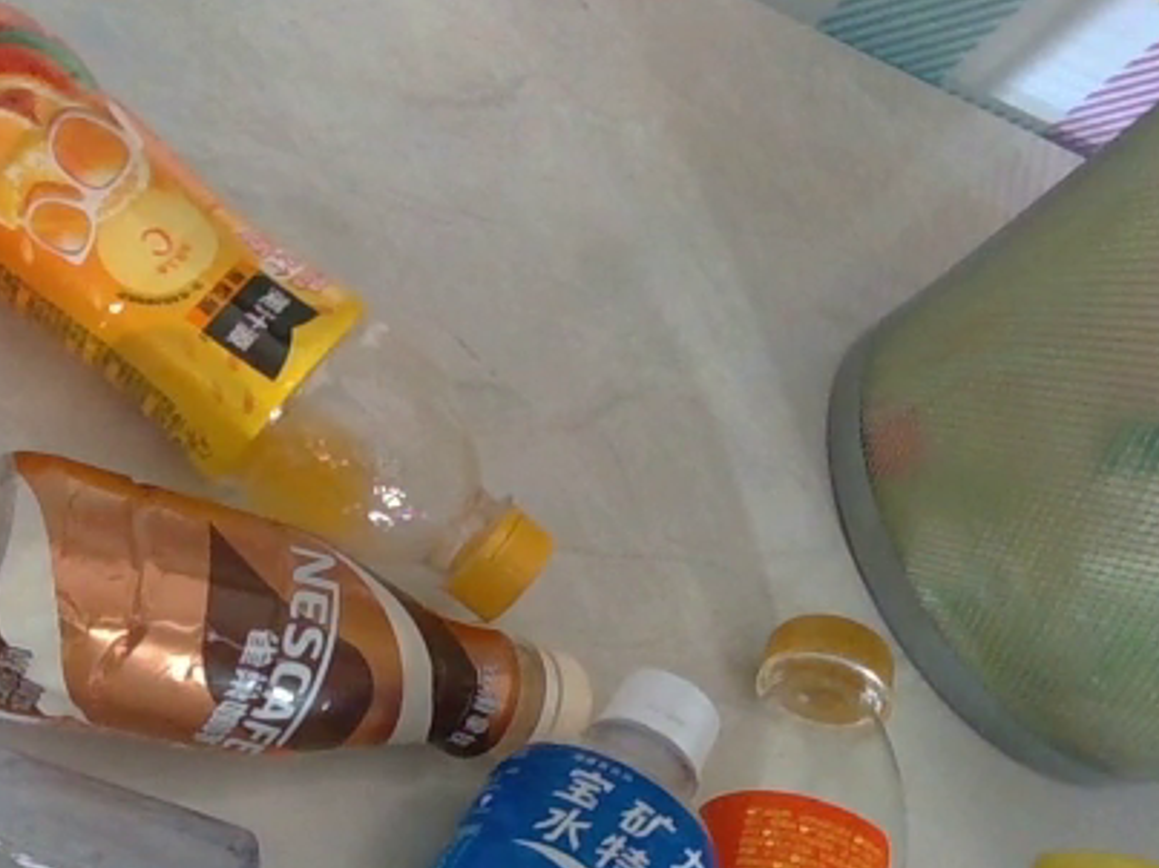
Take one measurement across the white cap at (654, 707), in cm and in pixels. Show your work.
Physical span ≈ 2.8 cm
Edges: (620, 691), (716, 738)
Span in the image = √((716 - 620)² + (738 - 691)²) = 107 px
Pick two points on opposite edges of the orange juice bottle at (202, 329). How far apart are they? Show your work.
Physical span ≈ 5.3 cm
Edges: (141, 406), (272, 242)
Span in the image = √((272 - 141)² + (406 - 242)²) = 210 px
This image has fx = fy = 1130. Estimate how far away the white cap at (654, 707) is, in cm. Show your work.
Distance from the camera = focal length · physical span / span in the image = 1130 · 2.8 / 107 = 29.6 cm
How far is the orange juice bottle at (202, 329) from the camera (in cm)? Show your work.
Distance from the camera = focal length · physical span / span in the image = 1130 · 5.3 / 210 = 28.5 cm
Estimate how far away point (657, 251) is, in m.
0.444
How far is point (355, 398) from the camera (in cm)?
28.5
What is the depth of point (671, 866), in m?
0.260
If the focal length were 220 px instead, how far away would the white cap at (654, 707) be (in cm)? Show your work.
Distance from the camera = focal length · physical span / span in the image = 220 · 2.8 / 107 = 5.8 cm
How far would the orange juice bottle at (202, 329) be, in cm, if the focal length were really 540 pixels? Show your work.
Distance from the camera = focal length · physical span / span in the image = 540 · 5.3 / 210 = 13.6 cm
